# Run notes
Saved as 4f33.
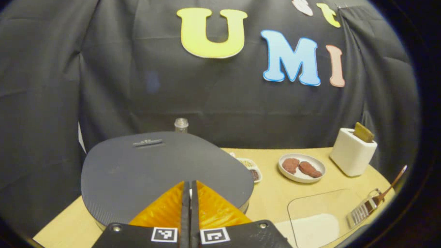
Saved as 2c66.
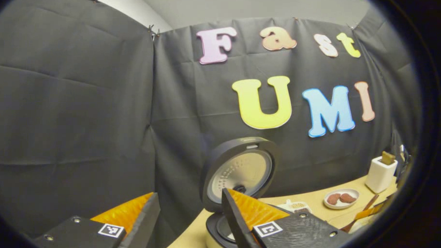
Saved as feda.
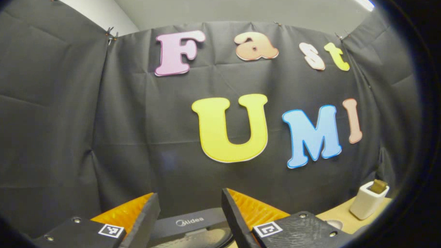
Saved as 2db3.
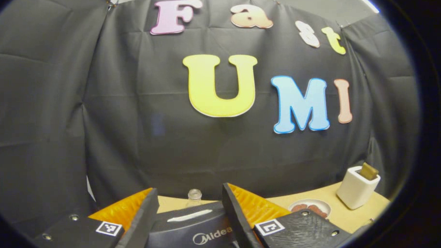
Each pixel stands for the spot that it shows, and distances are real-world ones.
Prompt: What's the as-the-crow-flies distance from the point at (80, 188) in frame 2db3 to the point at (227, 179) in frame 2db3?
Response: 792 mm.

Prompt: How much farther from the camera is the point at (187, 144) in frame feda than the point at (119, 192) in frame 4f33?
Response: 559 mm.

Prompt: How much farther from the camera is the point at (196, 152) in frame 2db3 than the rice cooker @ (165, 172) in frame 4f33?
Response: 507 mm.

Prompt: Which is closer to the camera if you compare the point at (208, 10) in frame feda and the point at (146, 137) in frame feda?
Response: The point at (146, 137) in frame feda.

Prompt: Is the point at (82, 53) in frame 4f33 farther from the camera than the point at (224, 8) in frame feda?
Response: No.

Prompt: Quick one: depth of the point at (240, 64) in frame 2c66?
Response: 992 mm.

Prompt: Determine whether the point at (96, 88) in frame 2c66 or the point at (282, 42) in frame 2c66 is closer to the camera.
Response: The point at (96, 88) in frame 2c66.

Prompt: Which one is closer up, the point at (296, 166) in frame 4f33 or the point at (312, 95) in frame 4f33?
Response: The point at (296, 166) in frame 4f33.

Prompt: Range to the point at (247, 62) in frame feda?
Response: 841 mm.

